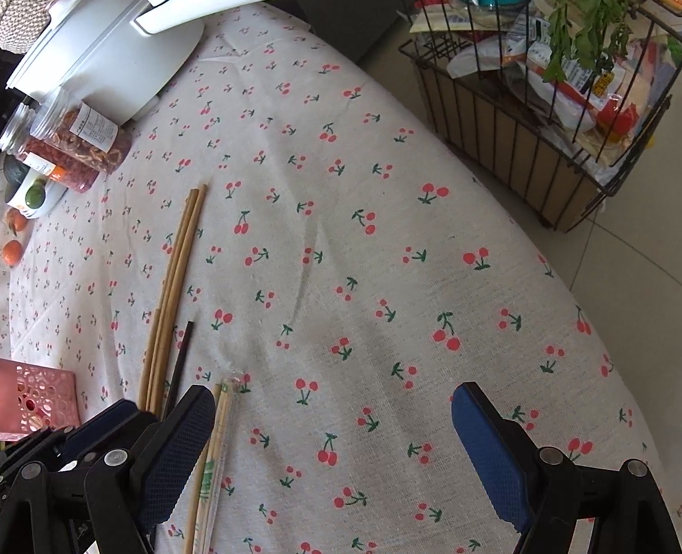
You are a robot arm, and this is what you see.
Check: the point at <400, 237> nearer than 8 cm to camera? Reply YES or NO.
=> NO
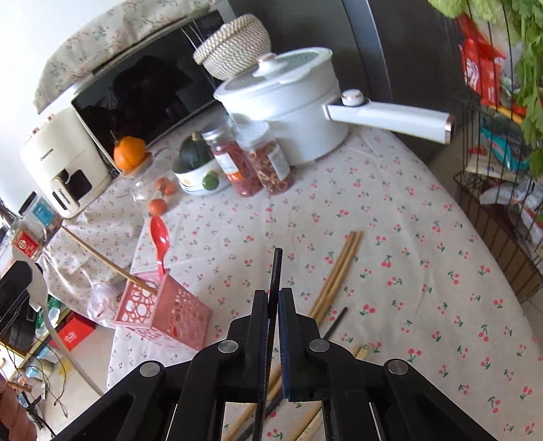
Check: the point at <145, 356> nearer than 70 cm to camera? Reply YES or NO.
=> YES
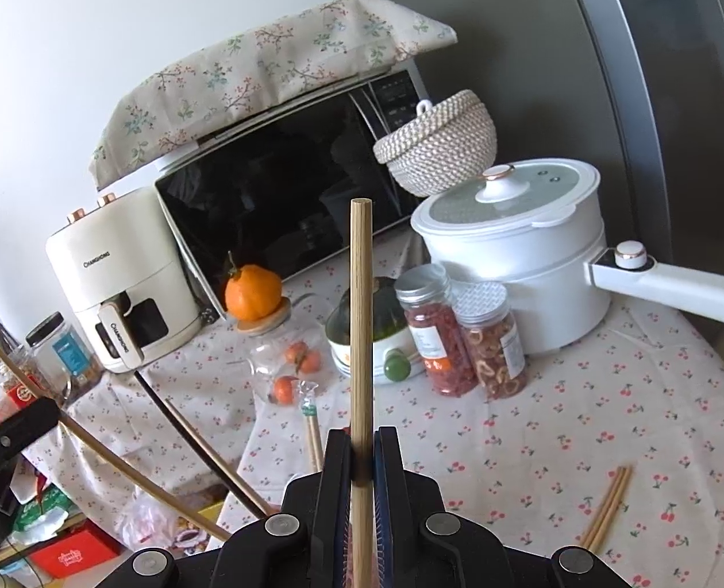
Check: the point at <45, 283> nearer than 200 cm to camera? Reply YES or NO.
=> YES
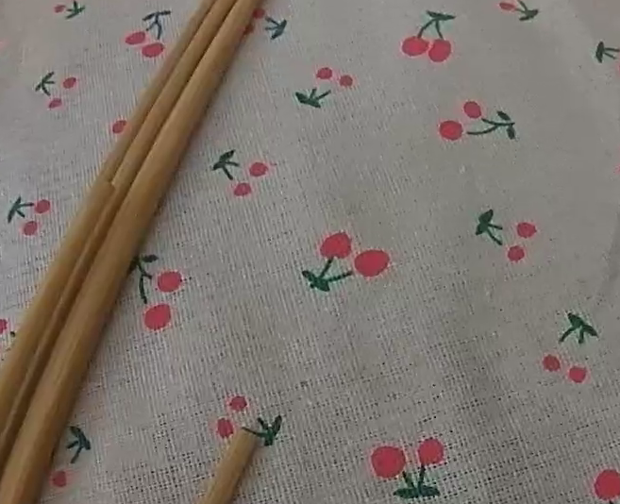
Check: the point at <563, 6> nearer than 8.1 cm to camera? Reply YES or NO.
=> NO
